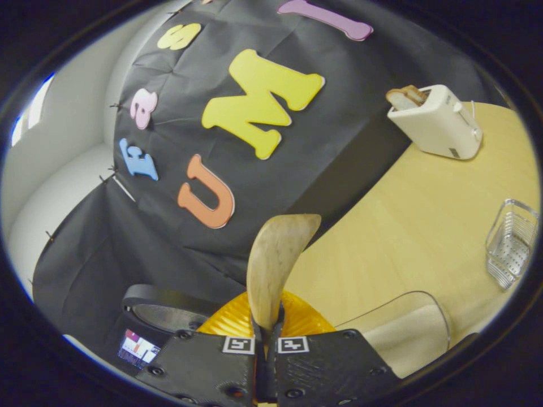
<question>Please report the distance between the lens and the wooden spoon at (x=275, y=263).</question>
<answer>about 3.4 inches</answer>
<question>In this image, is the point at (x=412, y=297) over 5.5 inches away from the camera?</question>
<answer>yes</answer>
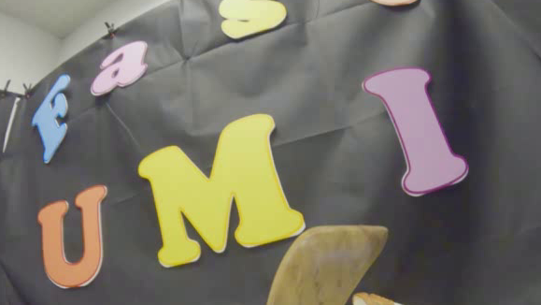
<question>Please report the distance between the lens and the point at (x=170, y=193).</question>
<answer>about 26.5 inches</answer>
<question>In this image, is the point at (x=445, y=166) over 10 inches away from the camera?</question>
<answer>yes</answer>
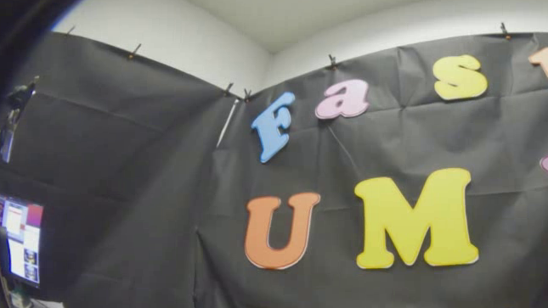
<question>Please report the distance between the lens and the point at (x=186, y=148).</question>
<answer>about 55.4 inches</answer>
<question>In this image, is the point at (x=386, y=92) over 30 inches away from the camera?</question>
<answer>yes</answer>
